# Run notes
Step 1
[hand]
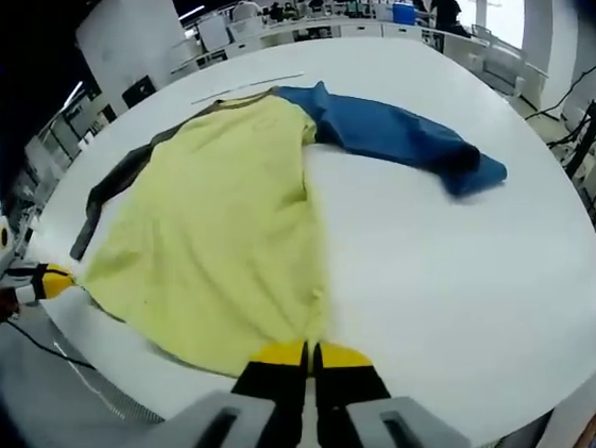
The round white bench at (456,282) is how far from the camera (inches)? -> The round white bench at (456,282) is at a depth of 4.9 inches.
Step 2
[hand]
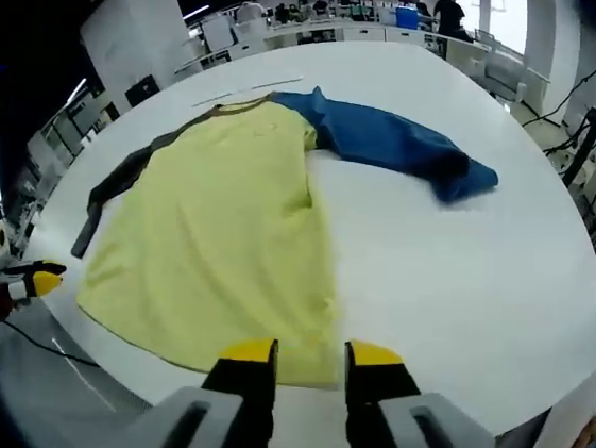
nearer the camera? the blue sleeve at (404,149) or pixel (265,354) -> Of the blue sleeve at (404,149) and pixel (265,354), the shallower in depth is pixel (265,354).
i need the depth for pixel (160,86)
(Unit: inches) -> The z-distance from the camera to pixel (160,86) is 70.4 inches.
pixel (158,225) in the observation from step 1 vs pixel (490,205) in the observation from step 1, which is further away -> Of the two, pixel (158,225) in the observation from step 1 and pixel (490,205) in the observation from step 1, the farther is pixel (158,225) in the observation from step 1.
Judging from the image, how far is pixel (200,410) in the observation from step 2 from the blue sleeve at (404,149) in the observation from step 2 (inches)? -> Between pixel (200,410) in the observation from step 2 and the blue sleeve at (404,149) in the observation from step 2, the distance is 10.5 inches.
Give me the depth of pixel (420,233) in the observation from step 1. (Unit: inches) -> The estimated depth of pixel (420,233) in the observation from step 1 from the camera is 6.0 inches.
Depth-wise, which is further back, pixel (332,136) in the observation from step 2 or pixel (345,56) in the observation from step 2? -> Measured from the camera, the farther of pixel (332,136) in the observation from step 2 and pixel (345,56) in the observation from step 2 is pixel (345,56) in the observation from step 2.
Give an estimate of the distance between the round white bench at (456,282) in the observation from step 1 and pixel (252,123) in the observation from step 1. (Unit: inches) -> The estimated distance from pixel (252,123) in the observation from step 1 to the round white bench at (456,282) in the observation from step 1 is 12.0 inches.
